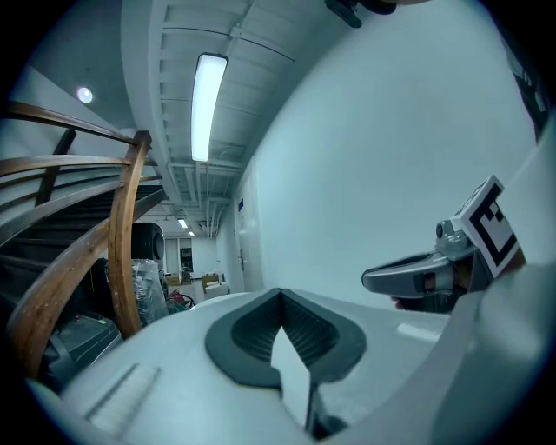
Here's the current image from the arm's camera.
I want the one farther from the camera, the spot at pixel column 175, row 306 or the spot at pixel column 201, row 136. Answer: the spot at pixel column 175, row 306
Say the depth of the spot at pixel column 179, row 195. Give it in m. Answer: 2.16 m
How far from the camera would you say the spot at pixel column 268, row 143 is, in m? Answer: 1.06 m
quick check: the spot at pixel column 260, row 149 or the spot at pixel column 216, row 249 closer to cam? Answer: the spot at pixel column 260, row 149
Now find how far the spot at pixel column 201, row 136 is from the spot at pixel column 268, row 143. Give it in m. Answer: 0.66 m
How much distance lies between the spot at pixel column 340, row 298 and the spot at pixel column 175, row 306, point to point, in m? Answer: 2.27 m
How much distance separates the camera from the spot at pixel column 340, row 298, in m? Answer: 0.48 m
